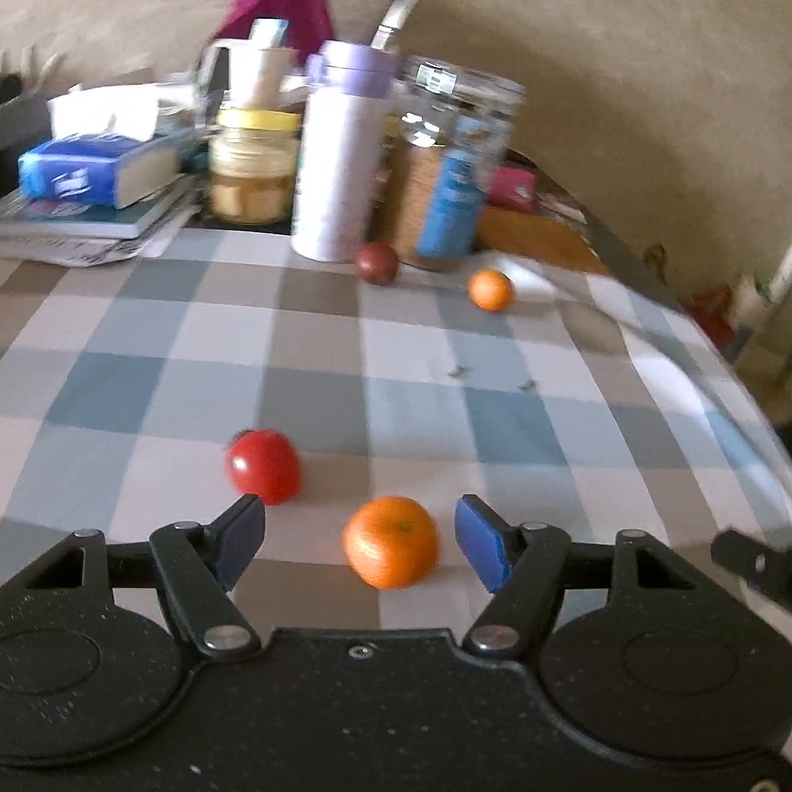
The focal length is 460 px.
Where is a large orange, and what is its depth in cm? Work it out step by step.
Pixel: (392, 541)
Opposite edges: (357, 575), (427, 511)
Apparent size = √((427 - 357)² + (575 - 511)²) = 95 px
Actual size ≈ 4.1 cm
Depth = focal length · actual size / apparent size = 460 · 4.1 / 95 = 19.9 cm
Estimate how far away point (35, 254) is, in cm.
33.2
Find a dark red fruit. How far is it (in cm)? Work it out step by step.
Pixel: (376, 262)
Opposite edges: (356, 258), (398, 268)
Apparent size = √((398 - 356)² + (268 - 258)²) = 43 px
Actual size ≈ 3.5 cm
Depth = focal length · actual size / apparent size = 460 · 3.5 / 43 = 37.4 cm
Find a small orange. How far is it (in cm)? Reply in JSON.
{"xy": [491, 290], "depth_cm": 37.0}
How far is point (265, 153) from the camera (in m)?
0.376
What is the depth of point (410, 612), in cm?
18.9
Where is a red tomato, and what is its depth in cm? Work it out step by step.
Pixel: (264, 466)
Opposite edges: (225, 467), (301, 467)
Apparent size = 301 - 225 = 76 px
Actual size ≈ 3.6 cm
Depth = focal length · actual size / apparent size = 460 · 3.6 / 76 = 21.8 cm
